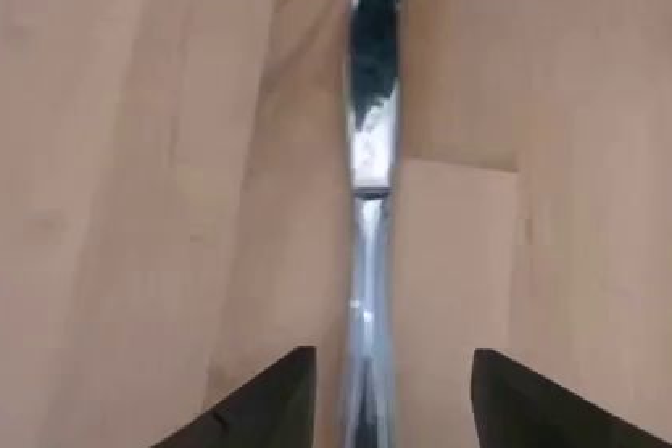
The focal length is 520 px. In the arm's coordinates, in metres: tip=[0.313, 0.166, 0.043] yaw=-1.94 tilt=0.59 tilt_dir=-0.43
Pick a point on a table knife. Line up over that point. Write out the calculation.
Table knife: at (368, 294)
Where the gripper would land: (380, 379)
Offset right in the picture ≈ -0.004 m
Offset up in the picture ≈ 0.026 m
Picture right, in the arm's axes = (cos(yaw), sin(yaw)) = (cos(-1.94), sin(-1.94)) = (-0.361, -0.933)
Picture up, in the arm's axes = (-sin(yaw), cos(yaw)) = (0.933, -0.361)
Move = offset right * picture right + offset up * picture up = -0.004 * (-0.361, -0.933) + 0.026 * (0.933, -0.361) = (0.026, -0.006) m
New position = tip + move = (0.313, 0.166) + (0.026, -0.006) = (0.339, 0.160) m
Length of the move = sqrt(0.026^2 + (-0.006)^2) = 0.027 m
Lined up before the move (within 0.02 m)? 0.027 >= 0.02, so no
